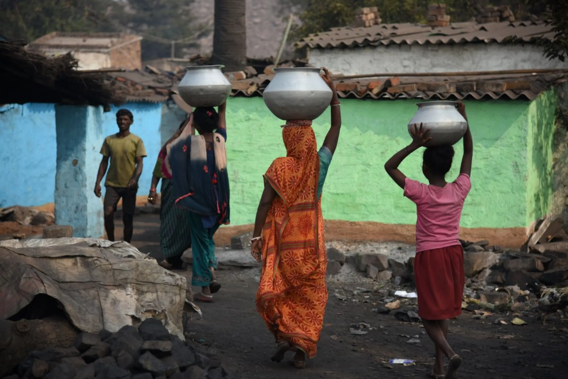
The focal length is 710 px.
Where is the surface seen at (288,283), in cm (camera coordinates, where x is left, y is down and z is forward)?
(-3, 63, 480)

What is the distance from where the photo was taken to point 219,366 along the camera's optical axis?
445 cm

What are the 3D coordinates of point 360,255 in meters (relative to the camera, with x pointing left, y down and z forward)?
(-0.94, 0.81, 8.83)

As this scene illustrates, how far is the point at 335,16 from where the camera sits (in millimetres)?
19594

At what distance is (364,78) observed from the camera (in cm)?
1284

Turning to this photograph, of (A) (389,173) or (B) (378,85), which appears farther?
(B) (378,85)

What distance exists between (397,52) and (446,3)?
20.9 feet

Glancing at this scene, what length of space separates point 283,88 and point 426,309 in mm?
1720

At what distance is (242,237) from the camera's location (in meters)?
9.73

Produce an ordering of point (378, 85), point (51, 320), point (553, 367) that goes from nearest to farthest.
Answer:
point (51, 320) → point (553, 367) → point (378, 85)

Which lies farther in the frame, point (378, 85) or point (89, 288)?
point (378, 85)

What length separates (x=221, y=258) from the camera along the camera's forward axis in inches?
357

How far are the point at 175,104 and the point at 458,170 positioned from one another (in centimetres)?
1360

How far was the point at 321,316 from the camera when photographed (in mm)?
4844

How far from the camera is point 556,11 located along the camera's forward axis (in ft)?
23.3

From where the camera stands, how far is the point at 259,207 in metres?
4.73

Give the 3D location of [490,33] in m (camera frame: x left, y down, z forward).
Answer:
(-3.97, -3.00, 13.73)

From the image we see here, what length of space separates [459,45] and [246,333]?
9.38 metres

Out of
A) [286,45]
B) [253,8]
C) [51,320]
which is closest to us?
[51,320]

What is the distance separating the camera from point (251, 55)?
5681 centimetres

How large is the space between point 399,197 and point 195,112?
165 inches

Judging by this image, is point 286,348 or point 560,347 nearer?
point 286,348

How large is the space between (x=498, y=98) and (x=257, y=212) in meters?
5.49
